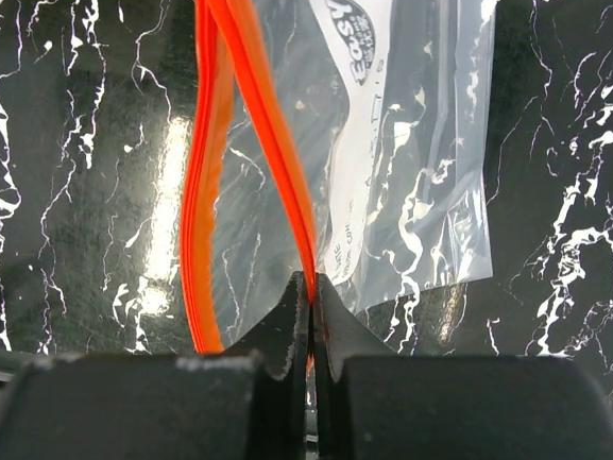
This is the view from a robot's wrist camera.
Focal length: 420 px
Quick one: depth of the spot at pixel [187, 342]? The spot at pixel [187, 342] is at a depth of 36.0 centimeters.
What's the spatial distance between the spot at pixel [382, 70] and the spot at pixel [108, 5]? The segment joining the spot at pixel [382, 70] and the spot at pixel [108, 5] has a length of 20.3 centimeters.
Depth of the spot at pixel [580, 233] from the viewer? From the viewpoint of this photo, the spot at pixel [580, 233] is 32.9 centimeters away.
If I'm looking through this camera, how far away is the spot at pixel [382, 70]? The spot at pixel [382, 70] lies at roughly 30.4 centimeters from the camera.
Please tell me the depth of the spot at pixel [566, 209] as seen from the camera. Seen from the camera, the spot at pixel [566, 209] lies at a depth of 32.5 centimeters.
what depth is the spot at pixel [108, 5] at Along the camera's viewing axis, the spot at pixel [108, 5] is 29.8 centimeters out.
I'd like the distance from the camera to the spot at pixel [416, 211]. The spot at pixel [416, 211] has a depth from the camera of 32.9 centimeters.
